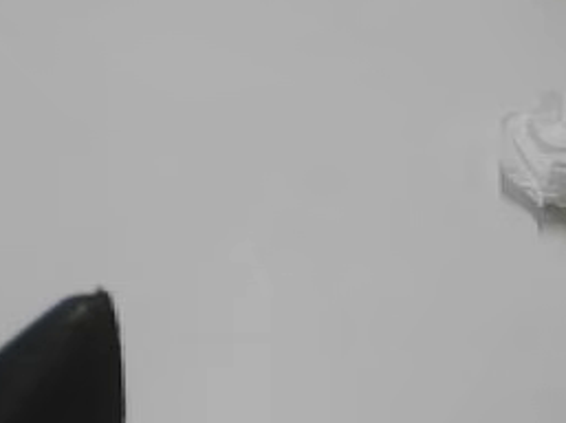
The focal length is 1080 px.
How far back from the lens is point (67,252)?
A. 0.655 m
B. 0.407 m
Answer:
B
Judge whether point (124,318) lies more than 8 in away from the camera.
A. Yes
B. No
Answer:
A
